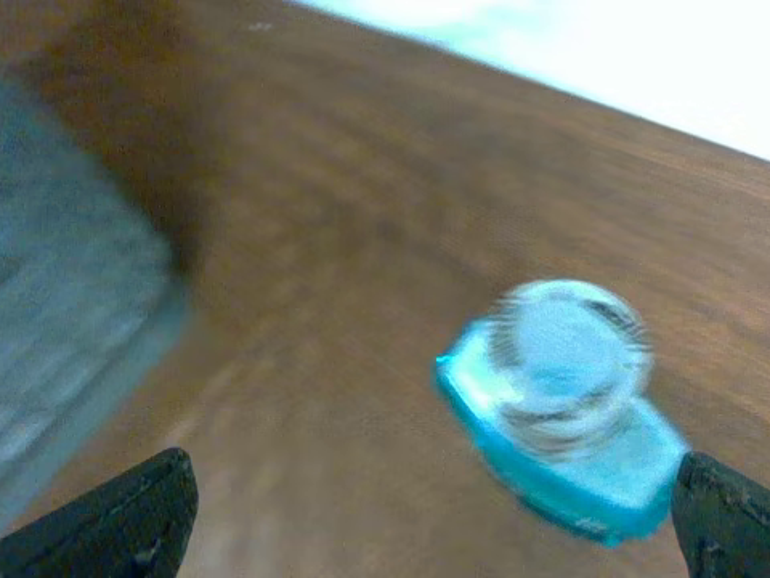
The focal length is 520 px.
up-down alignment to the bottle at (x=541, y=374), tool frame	15 mm up
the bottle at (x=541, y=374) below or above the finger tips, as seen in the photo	above
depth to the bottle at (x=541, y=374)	99 mm
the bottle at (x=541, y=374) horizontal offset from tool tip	21 mm to the right
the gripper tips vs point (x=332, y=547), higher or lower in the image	higher
